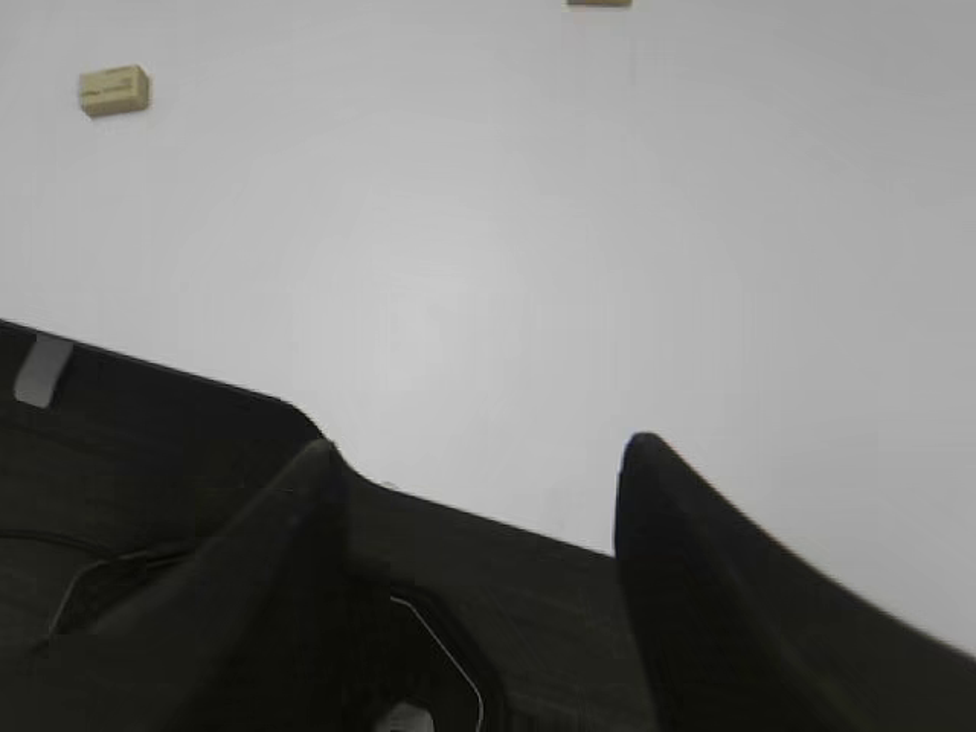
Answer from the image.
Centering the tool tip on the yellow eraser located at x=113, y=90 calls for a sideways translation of 18.5 cm to the left.
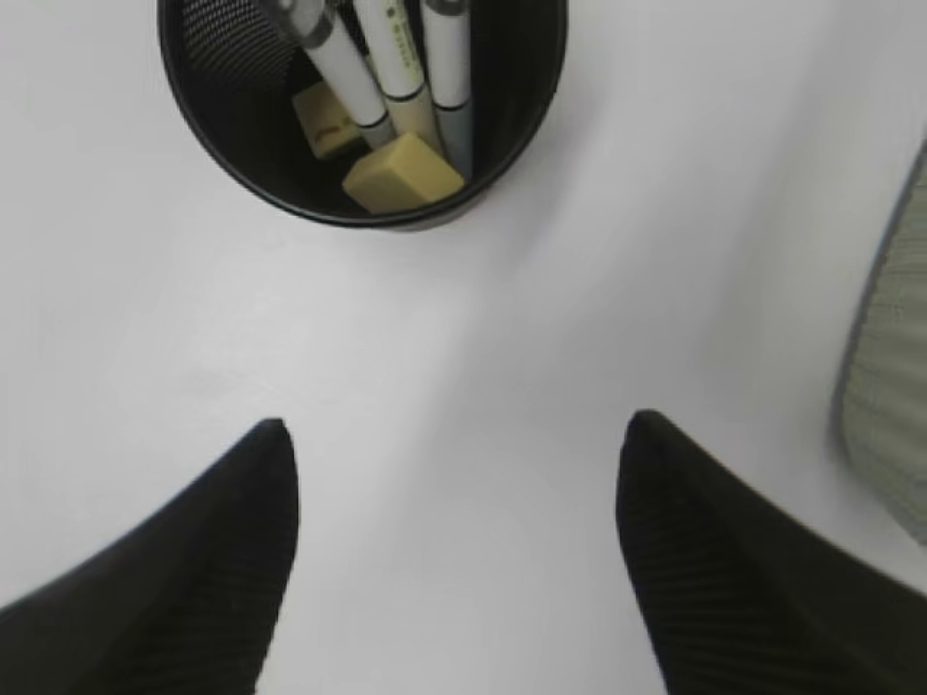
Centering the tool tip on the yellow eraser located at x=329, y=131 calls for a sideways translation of 3.9 cm to the left.
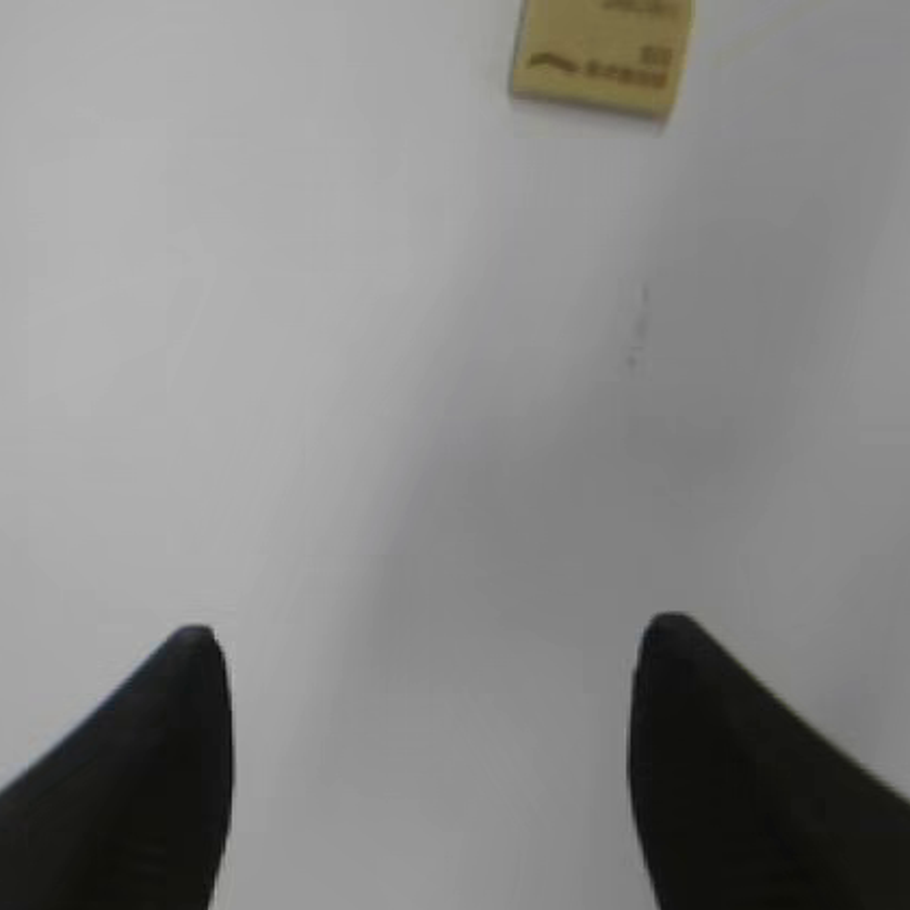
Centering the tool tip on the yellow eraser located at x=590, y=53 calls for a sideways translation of 3.3 cm to the right.
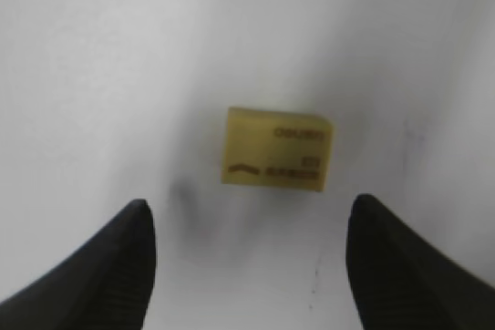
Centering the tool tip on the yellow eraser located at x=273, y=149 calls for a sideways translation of 0.6 cm to the right.
